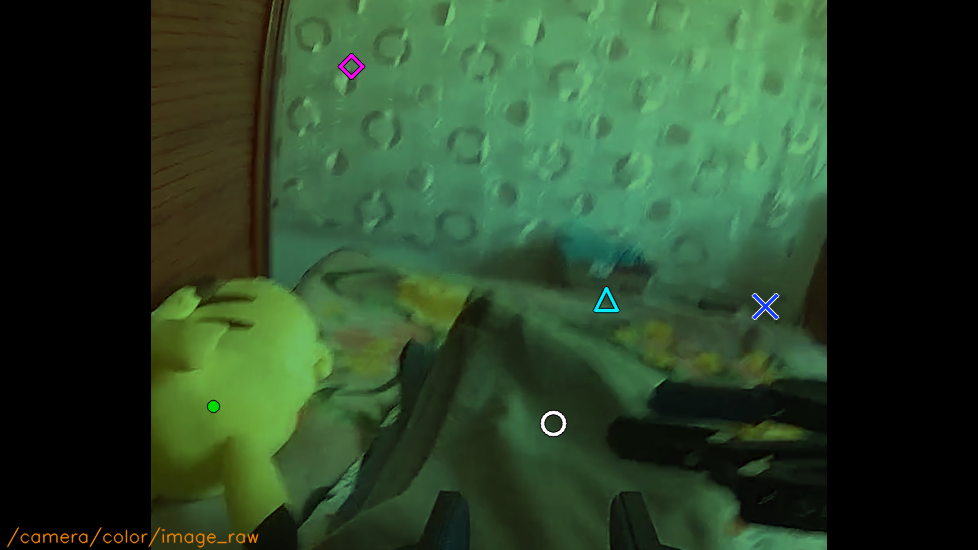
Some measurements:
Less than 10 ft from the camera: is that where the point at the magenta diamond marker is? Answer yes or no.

yes

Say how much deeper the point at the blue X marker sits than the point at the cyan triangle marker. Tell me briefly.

Looks like 2.3 ft.

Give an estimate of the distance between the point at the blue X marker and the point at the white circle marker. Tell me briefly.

About 7.1 ft, straight-line.

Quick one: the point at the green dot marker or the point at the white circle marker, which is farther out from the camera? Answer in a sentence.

The point at the green dot marker is further.

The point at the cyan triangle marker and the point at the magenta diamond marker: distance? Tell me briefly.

roughly 4.1 ft

